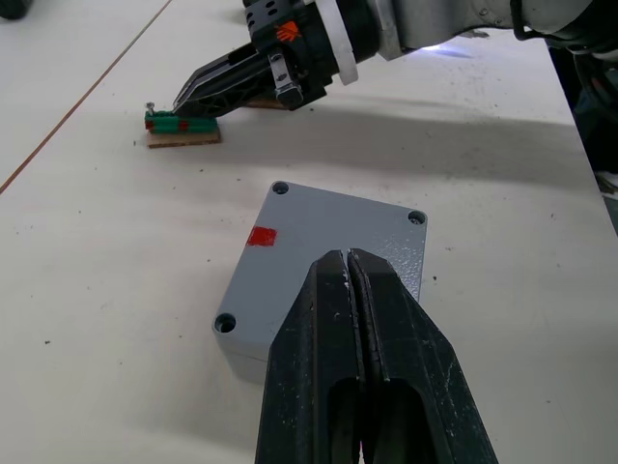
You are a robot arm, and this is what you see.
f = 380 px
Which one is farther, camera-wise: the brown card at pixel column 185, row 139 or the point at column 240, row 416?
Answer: brown card at pixel column 185, row 139
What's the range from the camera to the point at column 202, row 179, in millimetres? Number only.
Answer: 246
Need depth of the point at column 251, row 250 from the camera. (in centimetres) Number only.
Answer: 15.1
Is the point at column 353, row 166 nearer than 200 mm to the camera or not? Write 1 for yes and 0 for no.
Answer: 0
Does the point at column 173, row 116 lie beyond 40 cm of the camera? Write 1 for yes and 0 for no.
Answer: 0
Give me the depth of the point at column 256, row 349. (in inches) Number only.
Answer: 5.3
